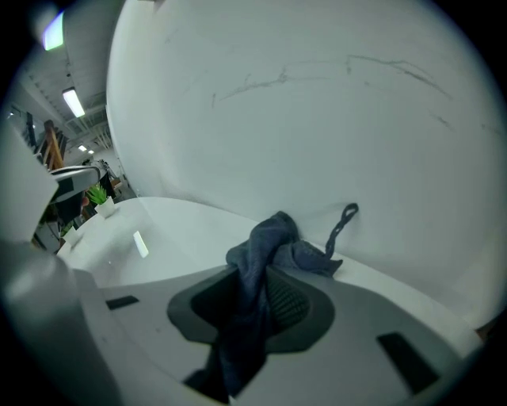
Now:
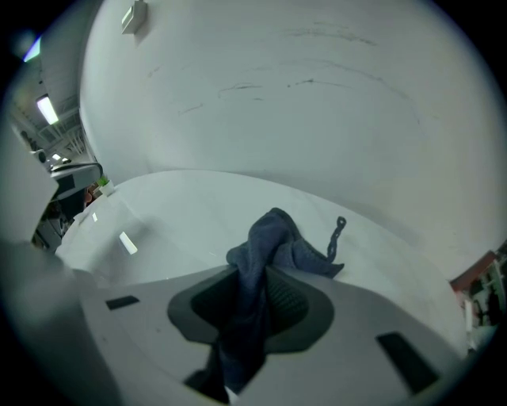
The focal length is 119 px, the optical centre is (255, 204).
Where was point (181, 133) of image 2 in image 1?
[211, 142]
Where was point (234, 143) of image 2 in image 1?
[352, 193]
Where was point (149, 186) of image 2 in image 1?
[151, 228]
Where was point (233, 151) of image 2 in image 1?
[340, 206]
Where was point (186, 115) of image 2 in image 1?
[228, 102]
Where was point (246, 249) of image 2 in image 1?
on the gripper
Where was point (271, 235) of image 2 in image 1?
on the gripper
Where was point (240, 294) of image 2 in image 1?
on the gripper
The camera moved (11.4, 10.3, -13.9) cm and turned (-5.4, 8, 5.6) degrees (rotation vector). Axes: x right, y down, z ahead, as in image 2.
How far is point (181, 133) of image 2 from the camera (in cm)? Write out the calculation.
Match in image 1: (211, 142)
Lens distortion: too large to triangulate
Depth by eye ~ 26.3 cm
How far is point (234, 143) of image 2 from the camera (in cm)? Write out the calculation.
Match in image 1: (352, 193)
Lens distortion: too large to triangulate
Depth by eye ~ 23.6 cm
